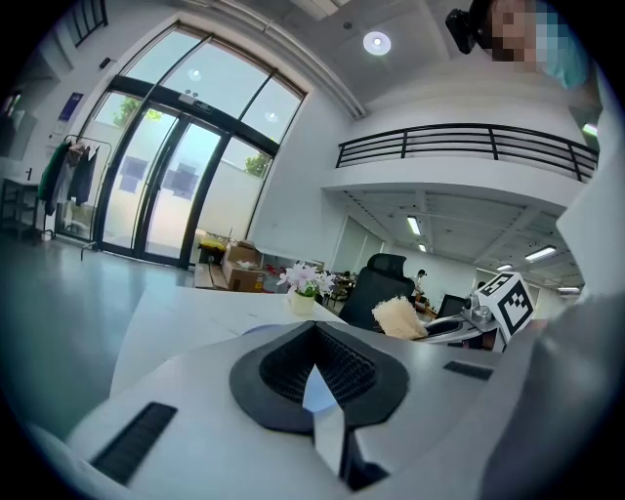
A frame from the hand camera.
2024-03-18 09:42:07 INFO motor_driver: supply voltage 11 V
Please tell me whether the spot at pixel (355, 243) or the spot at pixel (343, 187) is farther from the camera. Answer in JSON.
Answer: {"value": "spot at pixel (355, 243)"}
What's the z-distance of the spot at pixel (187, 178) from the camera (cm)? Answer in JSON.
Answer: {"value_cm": 177}
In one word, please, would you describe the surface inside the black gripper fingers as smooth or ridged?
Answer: Ridged
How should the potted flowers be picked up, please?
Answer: Grip the pot gently and keep it upright, taking care not to crush the petals.
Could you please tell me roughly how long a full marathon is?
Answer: About 42 kilometres
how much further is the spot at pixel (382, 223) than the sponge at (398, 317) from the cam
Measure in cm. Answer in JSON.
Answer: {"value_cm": 473}
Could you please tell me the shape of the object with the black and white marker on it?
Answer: A cube
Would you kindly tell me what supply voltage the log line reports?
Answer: The log line reports a supply voltage of 11 V.
